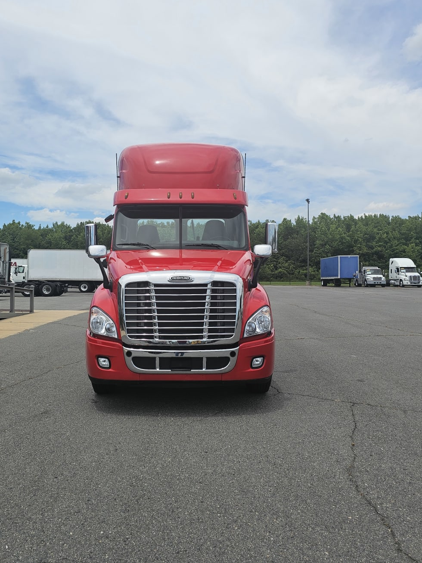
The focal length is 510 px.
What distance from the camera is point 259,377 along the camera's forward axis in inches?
210

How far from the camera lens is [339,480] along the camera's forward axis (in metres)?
3.55

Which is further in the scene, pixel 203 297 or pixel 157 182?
pixel 157 182

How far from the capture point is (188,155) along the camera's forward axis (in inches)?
278

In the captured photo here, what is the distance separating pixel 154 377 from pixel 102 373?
56cm

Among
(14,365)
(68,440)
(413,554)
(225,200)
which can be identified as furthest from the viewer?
(14,365)

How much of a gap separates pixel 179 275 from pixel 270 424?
1.69 meters

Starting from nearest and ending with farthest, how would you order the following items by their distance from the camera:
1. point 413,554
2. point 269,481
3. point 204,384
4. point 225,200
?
point 413,554 → point 269,481 → point 204,384 → point 225,200

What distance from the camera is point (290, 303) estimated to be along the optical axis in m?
23.6

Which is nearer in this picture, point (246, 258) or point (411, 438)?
point (411, 438)

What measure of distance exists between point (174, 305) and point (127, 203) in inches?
77.8

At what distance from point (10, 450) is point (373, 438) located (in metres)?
3.04

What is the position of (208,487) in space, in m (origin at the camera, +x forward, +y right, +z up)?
(3.42, -0.02, -1.38)

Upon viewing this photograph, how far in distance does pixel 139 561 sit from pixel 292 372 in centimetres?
500

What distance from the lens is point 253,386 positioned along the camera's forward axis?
582 cm

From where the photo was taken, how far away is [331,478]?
359 cm

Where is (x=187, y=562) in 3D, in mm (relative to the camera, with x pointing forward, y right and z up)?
(2533, -115, -1391)

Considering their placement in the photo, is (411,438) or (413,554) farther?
(411,438)

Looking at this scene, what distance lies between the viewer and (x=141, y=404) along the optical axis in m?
5.55

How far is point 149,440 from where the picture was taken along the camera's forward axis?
14.4 ft

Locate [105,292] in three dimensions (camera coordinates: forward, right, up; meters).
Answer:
(5.69, -1.18, -0.13)

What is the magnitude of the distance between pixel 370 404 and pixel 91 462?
3.15 meters

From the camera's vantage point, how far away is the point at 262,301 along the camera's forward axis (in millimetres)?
5584
